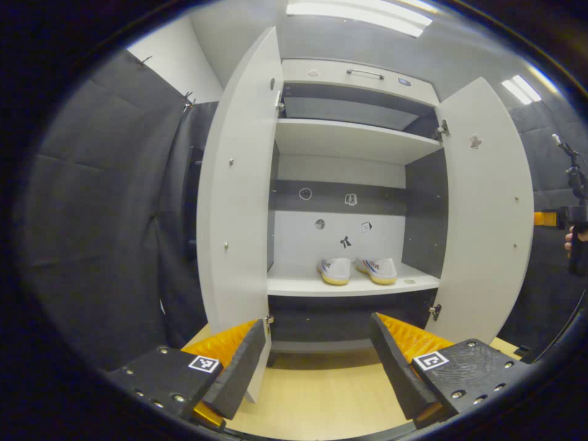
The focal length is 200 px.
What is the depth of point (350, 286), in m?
0.510
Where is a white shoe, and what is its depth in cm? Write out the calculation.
Pixel: (332, 267)
Edges: (318, 271), (350, 271)
Apparent size = 350 − 318 = 32 px
Actual size ≈ 8.9 cm
Distance from the camera = focal length × actual size ÷ apparent size = 200 × 8.9 ÷ 32 = 55.6 cm
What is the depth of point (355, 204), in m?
0.744
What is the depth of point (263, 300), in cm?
42.2
